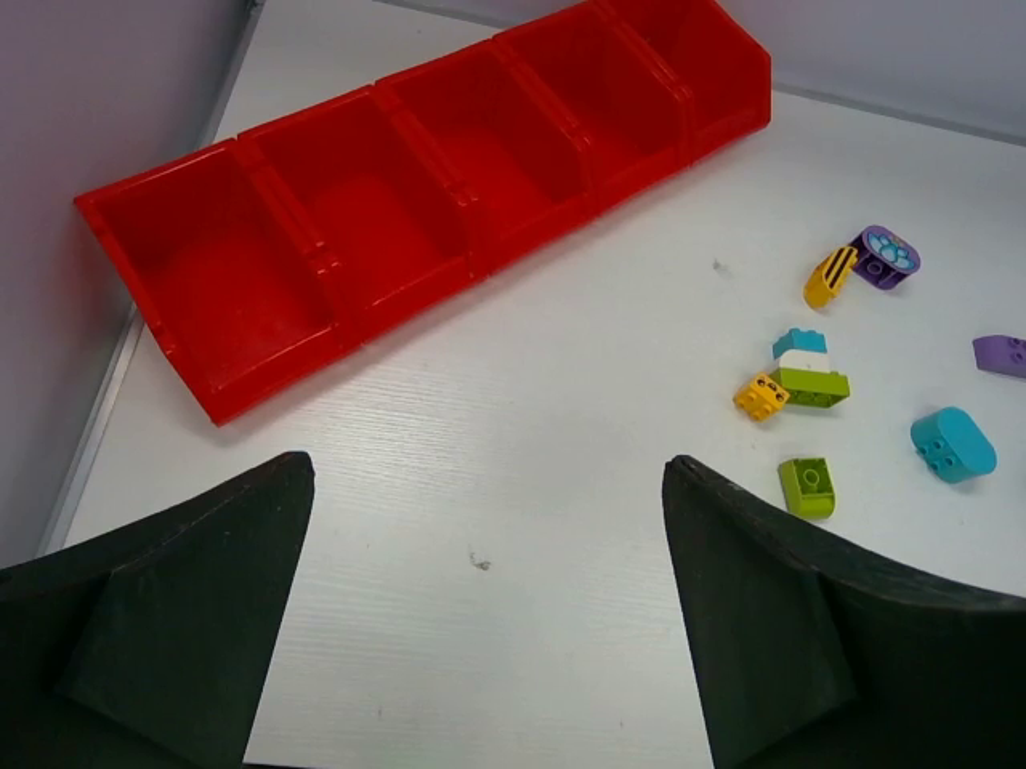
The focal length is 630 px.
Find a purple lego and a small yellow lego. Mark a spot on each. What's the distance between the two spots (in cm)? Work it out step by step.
Purple lego: at (888, 260), depth ≈ 58.9 cm
Small yellow lego: at (760, 396), depth ≈ 51.1 cm
Gap across the image ≈ 20.2 cm
Depth gap = 58.9 − 51.1 = 7.8 cm
Total distance = √(gap across the image² + depth gap²) = √(20.2² + 7.8²) = 21.7 cm
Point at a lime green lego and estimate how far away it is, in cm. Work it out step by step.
Position in the image: (810, 497)
Edge pixels: (784, 494), (831, 484)
Size in pixels = √((831 − 784)² + (494 − 484)²) = 48 px
Actual size ≈ 3.8 cm
Distance = focal length × actual size / size in pixels = 630 × 3.8 / 48 = 49.9 cm
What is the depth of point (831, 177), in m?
0.66
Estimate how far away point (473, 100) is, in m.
0.57
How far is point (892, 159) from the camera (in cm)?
68.7
